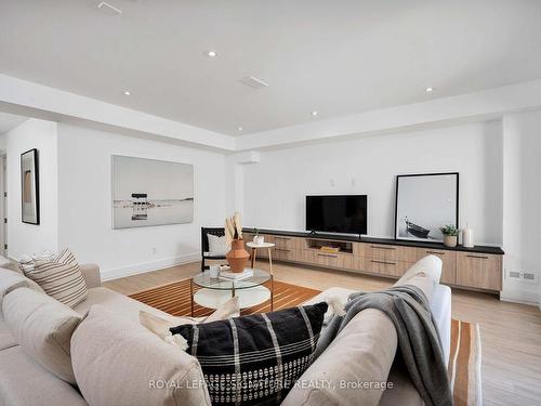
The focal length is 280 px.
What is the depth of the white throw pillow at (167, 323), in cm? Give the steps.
Opposite edges: (140, 322), (240, 308)
True span ≈ 35.1 cm
Apparent span = √((240 − 140)² + (322 − 308)²) = 101 px
Distance from the camera = focal length × true span ÷ apparent span = 280 × 35.1 ÷ 101 = 97.3 cm
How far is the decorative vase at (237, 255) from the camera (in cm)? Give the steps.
Opposite edges: (243, 240), (232, 272)
True span ≈ 36.1 cm
Apparent span = √((243 − 232)² + (272 − 240)²) = 34 px
Distance from the camera = focal length × true span ÷ apparent span = 280 × 36.1 ÷ 34 = 297.3 cm
